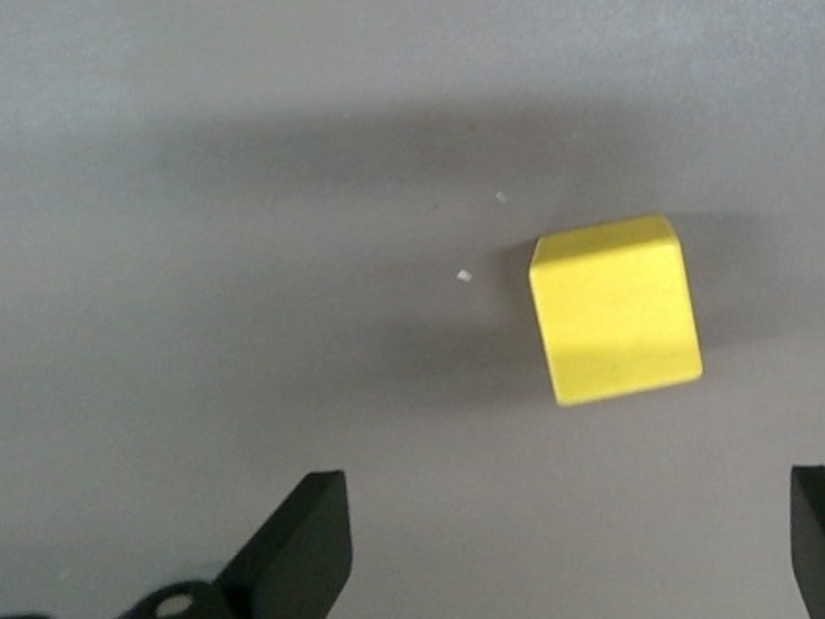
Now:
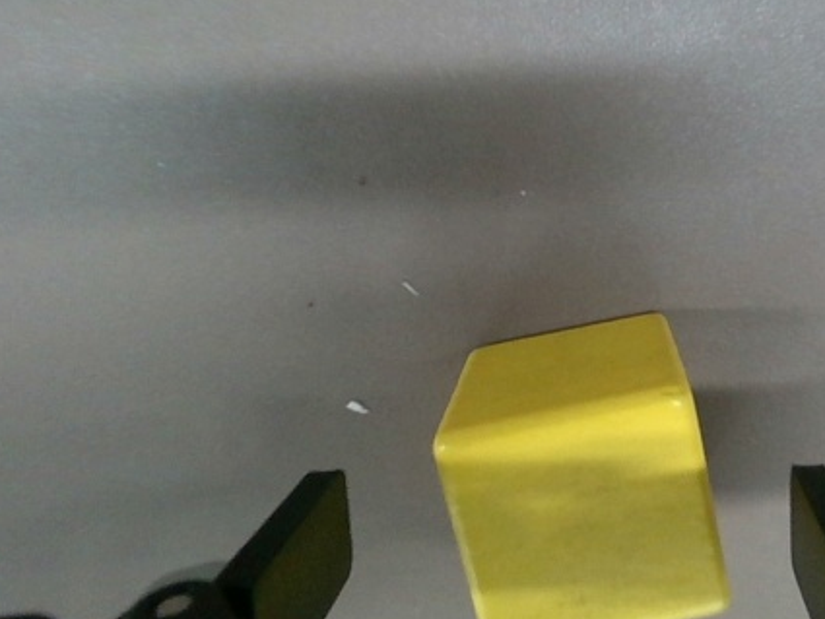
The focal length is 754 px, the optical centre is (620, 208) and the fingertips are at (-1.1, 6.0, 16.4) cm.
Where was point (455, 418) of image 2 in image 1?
[539, 257]
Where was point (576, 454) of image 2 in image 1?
[610, 277]
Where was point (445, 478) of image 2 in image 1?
[535, 290]
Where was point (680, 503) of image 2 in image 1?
[671, 308]
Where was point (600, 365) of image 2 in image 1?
[624, 235]
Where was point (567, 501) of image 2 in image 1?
[605, 305]
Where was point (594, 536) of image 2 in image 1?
[621, 327]
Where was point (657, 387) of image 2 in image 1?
[658, 238]
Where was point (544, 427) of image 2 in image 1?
[592, 261]
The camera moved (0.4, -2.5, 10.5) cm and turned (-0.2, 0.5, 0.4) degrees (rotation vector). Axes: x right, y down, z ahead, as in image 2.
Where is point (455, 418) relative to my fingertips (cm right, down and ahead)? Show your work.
Same point in image 1: (539, 257)
Lens distortion: small
Without the rotation = (539, 257) rotated by (0.2, -0.5, -0.4) degrees = (533, 255)
Disparity in y = 255 − 418 = -163 px
Pixels from centre = 255 − 208 = 47 px
Depth = (focal length × move down − pixels from centre × move ahead) ÷ disparity = (754 × (-2.5) − 47 × 10.5) ÷ (-163) = (-1885 − 493.5) ÷ (-163) = -2378.5 ÷ (-163) = 14.6 cm
Right of the camera = (x − centre x) × depth ÷ focal length = (455 − 620) × 14.6 ÷ 754 = -3.2 cm
Down from the camera = (y − centre y) × depth ÷ focal length = (418 − 208) × 14.6 ÷ 754 = 4.1 cm
From the fingertips = (right, down, depth) − fingertips = (-3.2, 4.1, 14.6) − (-1.1, 6.0, 16.4) = (-2.1, -1.9, -1.8) cm
Between the fingers? no
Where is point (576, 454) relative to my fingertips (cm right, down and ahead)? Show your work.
Same point in image 1: (610, 277)
Lens distortion: small
Without the rotation = (610, 277) rotated by (0.2, -0.5, -0.4) degrees = (604, 274)
Disparity in y = 274 − 454 = -180 px
Pixels from centre = 274 − 208 = 66 px
Depth = (focal length × move down − pixels from centre × move ahead) ÷ disparity = (754 × (-2.5) − 66 × 10.5) ÷ (-180) = (-1885 − 693) ÷ (-180) = -2578 ÷ (-180) = 14.3 cm
Right of the camera = (x − centre x) × depth ÷ focal length = (576 − 620) × 14.3 ÷ 754 = -0.8 cm
Down from the camera = (y − centre y) × depth ÷ focal length = (454 − 208) × 14.3 ÷ 754 = 4.7 cm
From the fingertips = (right, down, depth) − fingertips = (-0.8, 4.7, 14.3) − (-1.1, 6.0, 16.4) = (0.3, -1.3, -2.1) cm
Between the fingers? maybe
